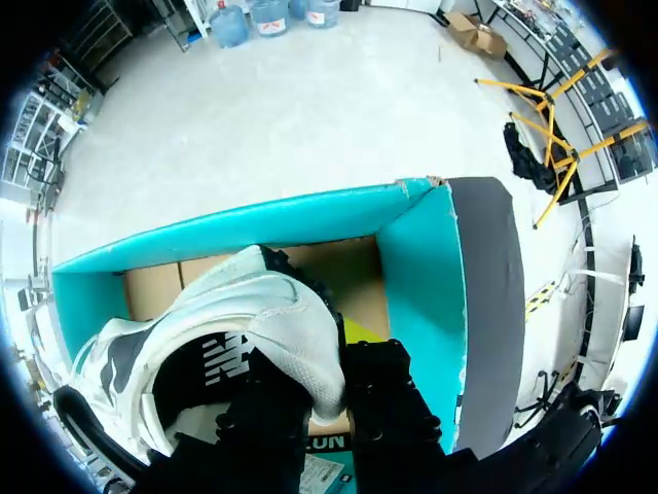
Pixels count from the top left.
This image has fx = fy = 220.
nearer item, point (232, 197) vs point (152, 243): point (152, 243)
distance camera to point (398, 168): 251 mm
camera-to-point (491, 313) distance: 242 mm
